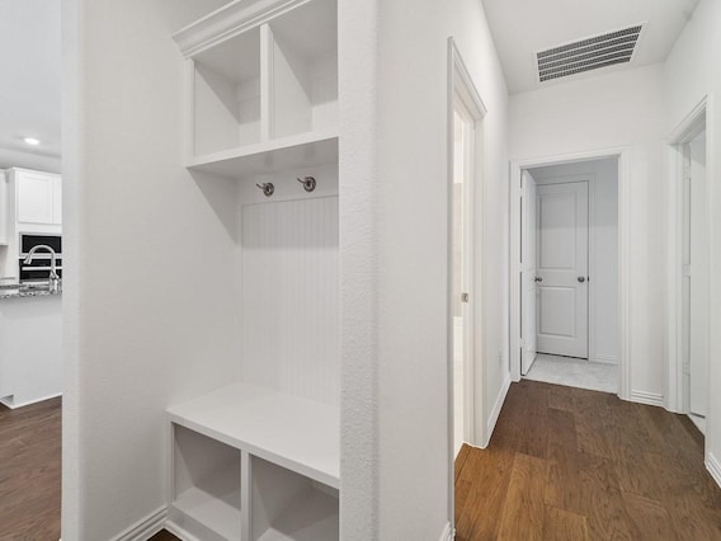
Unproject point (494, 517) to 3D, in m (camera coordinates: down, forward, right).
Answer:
(1.15, 1.59, 0.62)

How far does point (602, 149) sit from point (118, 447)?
3796 mm

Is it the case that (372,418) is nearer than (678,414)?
Yes

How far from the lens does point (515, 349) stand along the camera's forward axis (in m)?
3.23

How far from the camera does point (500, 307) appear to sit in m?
2.68

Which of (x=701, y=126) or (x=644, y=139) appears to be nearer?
(x=701, y=126)

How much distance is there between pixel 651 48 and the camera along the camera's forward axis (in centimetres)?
256

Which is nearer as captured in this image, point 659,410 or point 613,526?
point 613,526

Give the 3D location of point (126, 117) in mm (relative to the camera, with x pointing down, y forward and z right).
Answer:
(-633, 1394, -970)

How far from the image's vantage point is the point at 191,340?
1641 mm

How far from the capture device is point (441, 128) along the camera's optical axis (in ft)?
4.36

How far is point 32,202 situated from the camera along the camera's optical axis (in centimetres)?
452

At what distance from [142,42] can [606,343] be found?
4776 millimetres

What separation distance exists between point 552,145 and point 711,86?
116 cm

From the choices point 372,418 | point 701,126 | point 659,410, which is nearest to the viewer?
point 372,418

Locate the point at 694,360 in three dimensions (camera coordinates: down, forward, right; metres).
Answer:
(0.65, 2.51, 2.43)

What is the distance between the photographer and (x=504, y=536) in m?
1.48

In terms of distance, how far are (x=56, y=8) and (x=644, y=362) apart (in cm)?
474

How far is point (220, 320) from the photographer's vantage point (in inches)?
70.2

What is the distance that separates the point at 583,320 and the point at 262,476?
3.99 m

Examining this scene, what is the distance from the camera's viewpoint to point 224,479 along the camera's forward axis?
167 centimetres

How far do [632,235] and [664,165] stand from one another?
56 cm

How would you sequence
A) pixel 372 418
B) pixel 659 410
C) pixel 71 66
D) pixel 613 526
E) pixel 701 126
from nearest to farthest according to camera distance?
pixel 372 418 → pixel 71 66 → pixel 613 526 → pixel 701 126 → pixel 659 410
